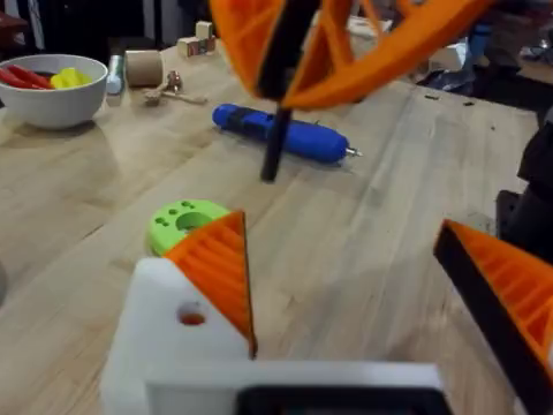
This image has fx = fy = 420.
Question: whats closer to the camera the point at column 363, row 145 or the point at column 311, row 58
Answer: the point at column 311, row 58

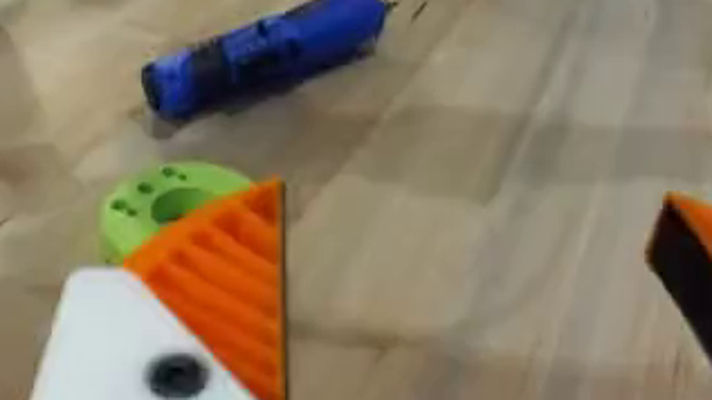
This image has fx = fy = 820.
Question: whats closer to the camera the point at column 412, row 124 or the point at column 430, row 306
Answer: the point at column 430, row 306

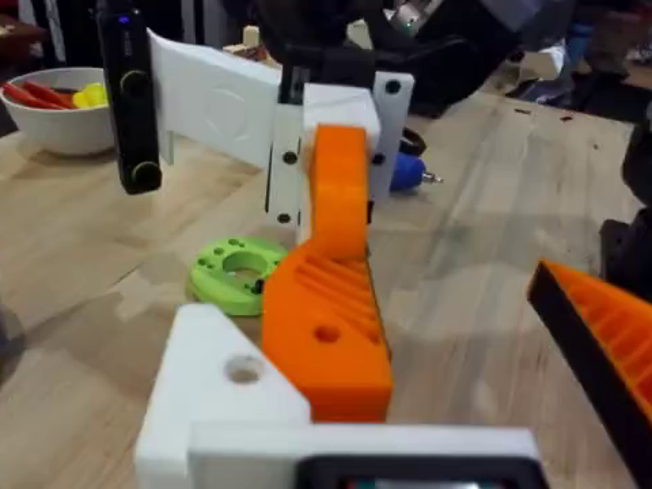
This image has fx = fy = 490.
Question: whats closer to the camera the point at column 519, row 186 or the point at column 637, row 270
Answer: the point at column 637, row 270

